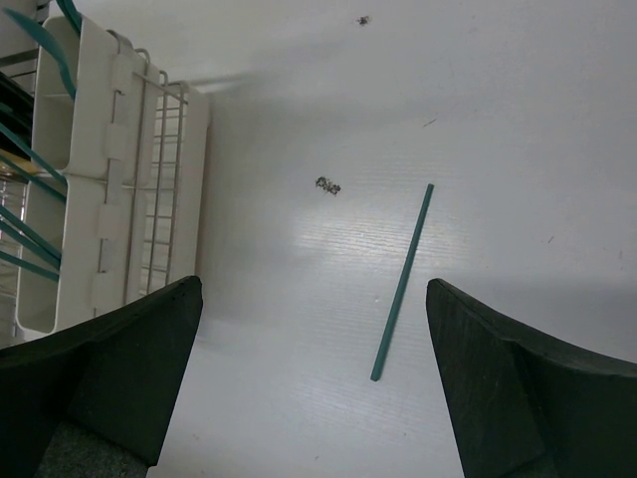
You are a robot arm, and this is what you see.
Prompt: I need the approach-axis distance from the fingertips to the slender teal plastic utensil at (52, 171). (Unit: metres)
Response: about 0.143 metres

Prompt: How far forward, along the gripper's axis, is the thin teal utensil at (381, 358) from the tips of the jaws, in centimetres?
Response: about 6.6 centimetres

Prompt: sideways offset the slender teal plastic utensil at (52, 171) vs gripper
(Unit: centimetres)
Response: left 20.4 centimetres

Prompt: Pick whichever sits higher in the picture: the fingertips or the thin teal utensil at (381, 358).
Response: the fingertips

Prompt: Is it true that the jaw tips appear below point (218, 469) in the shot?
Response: no

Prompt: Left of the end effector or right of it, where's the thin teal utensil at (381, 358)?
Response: right

